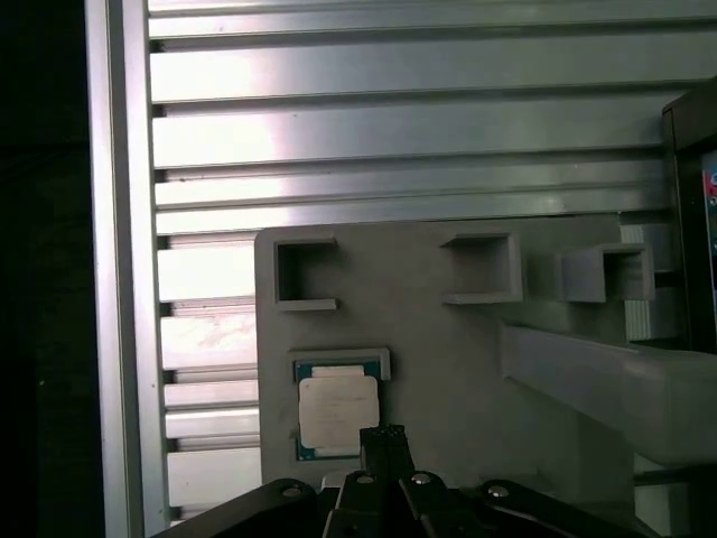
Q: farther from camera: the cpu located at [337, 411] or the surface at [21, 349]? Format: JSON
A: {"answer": "surface at [21, 349]"}
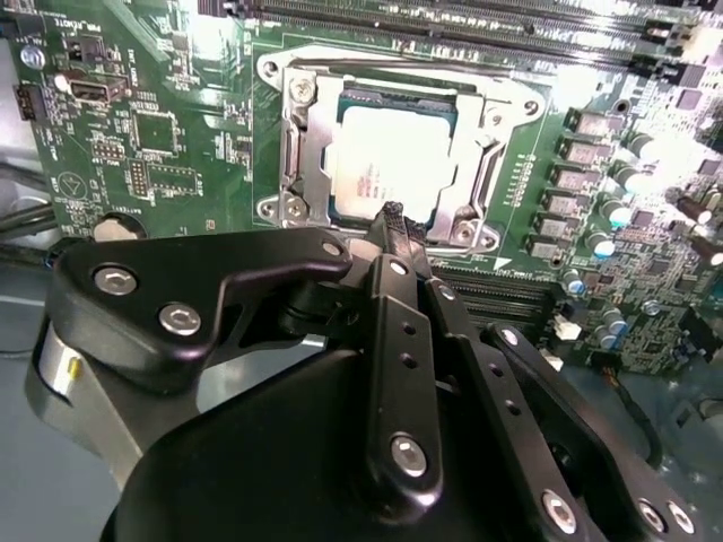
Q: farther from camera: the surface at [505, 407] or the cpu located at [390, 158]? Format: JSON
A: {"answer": "cpu located at [390, 158]"}
